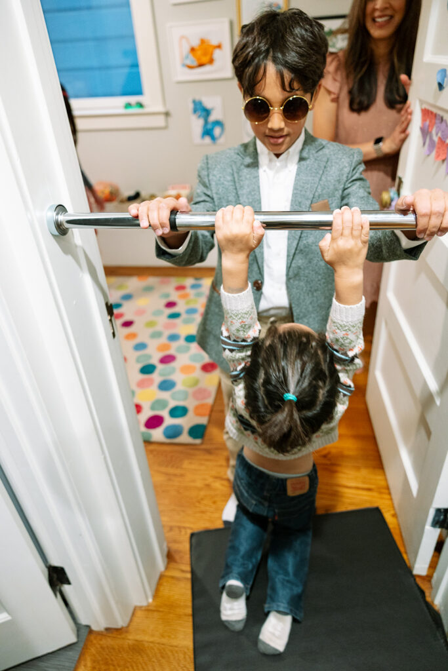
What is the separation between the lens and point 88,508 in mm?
933

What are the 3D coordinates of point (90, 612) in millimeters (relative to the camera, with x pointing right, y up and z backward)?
(-334, -694, -1092)

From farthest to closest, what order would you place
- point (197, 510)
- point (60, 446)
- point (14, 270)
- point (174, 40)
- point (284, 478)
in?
point (174, 40), point (197, 510), point (284, 478), point (60, 446), point (14, 270)

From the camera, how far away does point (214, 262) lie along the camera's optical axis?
2.79m

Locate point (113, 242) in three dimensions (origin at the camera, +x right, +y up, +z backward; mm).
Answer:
(-724, 606, -2848)

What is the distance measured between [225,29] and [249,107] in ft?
5.62

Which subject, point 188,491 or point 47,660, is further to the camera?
point 188,491

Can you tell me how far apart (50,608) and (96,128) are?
8.13ft

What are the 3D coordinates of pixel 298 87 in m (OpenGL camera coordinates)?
(0.13, 0.45, -0.79)

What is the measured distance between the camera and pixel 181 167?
2.61 meters

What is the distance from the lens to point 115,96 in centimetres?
253

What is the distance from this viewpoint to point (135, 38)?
232 cm

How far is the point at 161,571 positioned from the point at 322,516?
1.67 feet

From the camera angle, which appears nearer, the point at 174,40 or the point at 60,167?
the point at 60,167

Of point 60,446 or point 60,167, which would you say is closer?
point 60,167

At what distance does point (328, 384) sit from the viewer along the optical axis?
0.83m

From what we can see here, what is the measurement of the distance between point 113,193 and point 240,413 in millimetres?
2125

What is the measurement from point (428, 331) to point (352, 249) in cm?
55

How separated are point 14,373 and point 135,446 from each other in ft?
1.29

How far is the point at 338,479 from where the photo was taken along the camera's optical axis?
1.49 meters

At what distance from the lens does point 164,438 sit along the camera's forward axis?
5.55 feet

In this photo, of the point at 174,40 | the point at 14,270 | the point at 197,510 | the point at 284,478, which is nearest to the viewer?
the point at 14,270

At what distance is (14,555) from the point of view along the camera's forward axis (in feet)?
2.97
